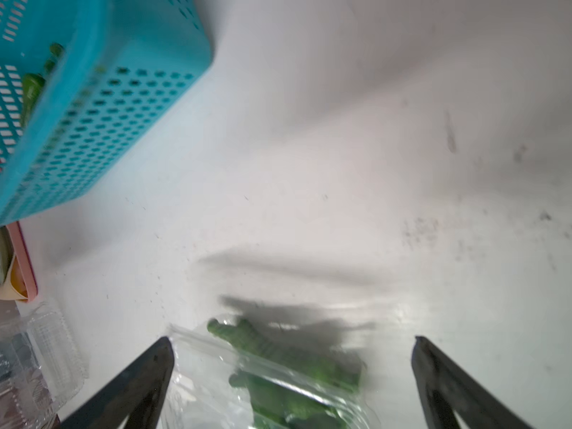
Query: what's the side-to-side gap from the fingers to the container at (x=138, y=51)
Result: About 0.090 m to the left, I think.
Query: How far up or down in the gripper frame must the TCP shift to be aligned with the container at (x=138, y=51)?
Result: Go 0.104 m up.
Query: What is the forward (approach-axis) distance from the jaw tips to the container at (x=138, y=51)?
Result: About 0.099 m, forward only.
